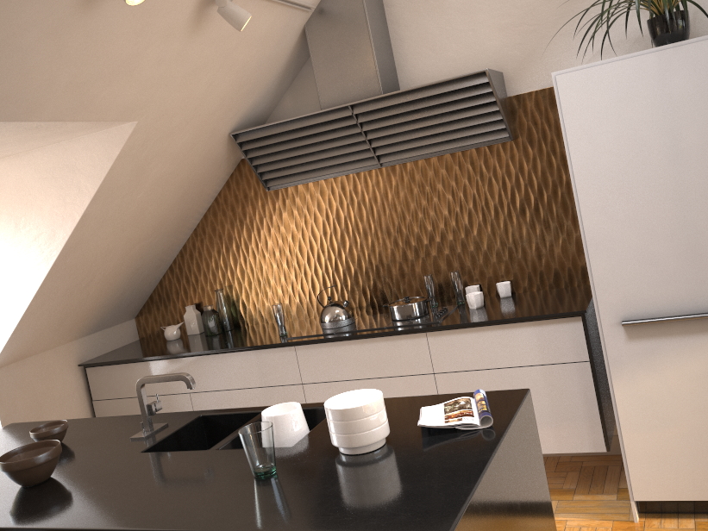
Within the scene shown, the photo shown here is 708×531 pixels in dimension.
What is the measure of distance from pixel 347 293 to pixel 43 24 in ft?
8.30

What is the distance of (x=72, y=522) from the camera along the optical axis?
2184 mm

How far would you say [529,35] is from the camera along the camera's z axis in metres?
4.01

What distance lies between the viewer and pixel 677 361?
10.7ft

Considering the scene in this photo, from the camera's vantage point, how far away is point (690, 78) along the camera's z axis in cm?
306

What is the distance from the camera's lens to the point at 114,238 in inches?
166

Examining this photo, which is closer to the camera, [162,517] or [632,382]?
[162,517]

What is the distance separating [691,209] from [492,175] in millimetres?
1255

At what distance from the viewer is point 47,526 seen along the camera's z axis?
2193 millimetres

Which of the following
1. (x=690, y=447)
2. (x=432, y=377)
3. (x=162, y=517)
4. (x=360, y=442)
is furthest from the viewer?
(x=432, y=377)

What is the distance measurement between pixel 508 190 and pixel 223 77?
165 cm

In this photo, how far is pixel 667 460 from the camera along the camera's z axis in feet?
11.0

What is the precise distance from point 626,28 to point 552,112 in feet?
1.79

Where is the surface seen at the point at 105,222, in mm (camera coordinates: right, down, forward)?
(-1318, -226, 4006)

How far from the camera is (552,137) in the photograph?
4058 mm

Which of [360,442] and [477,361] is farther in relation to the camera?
[477,361]

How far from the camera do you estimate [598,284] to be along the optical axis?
334 cm

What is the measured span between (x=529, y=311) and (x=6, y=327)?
2753mm

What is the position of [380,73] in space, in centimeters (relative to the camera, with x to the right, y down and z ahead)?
(14, -103, 406)

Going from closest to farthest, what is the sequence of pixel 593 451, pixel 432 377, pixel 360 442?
1. pixel 360 442
2. pixel 593 451
3. pixel 432 377

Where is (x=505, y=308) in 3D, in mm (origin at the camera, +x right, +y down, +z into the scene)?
(772, 215, 3939)

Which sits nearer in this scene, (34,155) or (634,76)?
(634,76)

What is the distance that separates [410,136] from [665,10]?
4.94 feet
